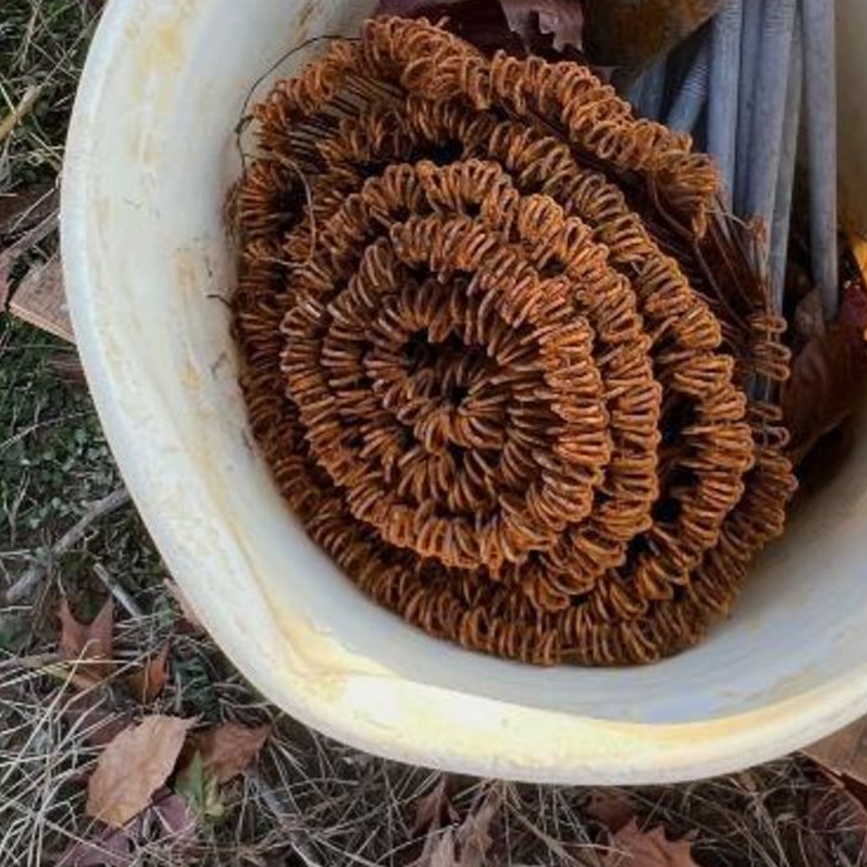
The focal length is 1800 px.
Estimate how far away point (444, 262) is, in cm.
50.6
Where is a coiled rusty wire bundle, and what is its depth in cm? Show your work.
Location: (505, 350)
Opposite edges: (331, 50), (678, 649)
Apparent span = sqrt((678 - 331)**2 + (649 - 50)**2) = 692 px
Real span ~ 20.1 cm
Distance from the camera = focal length * real span / apparent span = 1800 * 20.1 / 692 = 52.3 cm
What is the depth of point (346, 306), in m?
0.523
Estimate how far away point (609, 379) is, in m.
0.501
